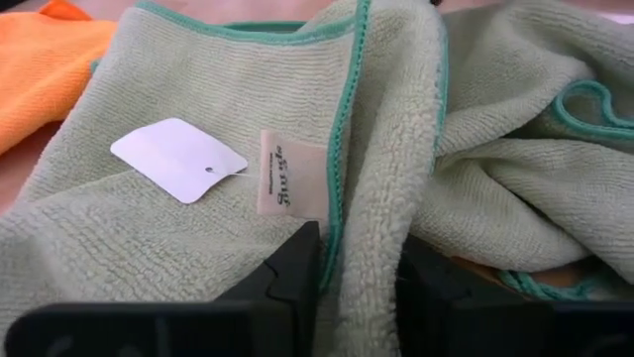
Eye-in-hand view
The photo shows the white paper tag, relative to the sewn label, on the left.
The vertical direction in the image that takes the gripper away from the sewn label is down.
The vertical direction in the image that takes the gripper toward the white paper tag is up.
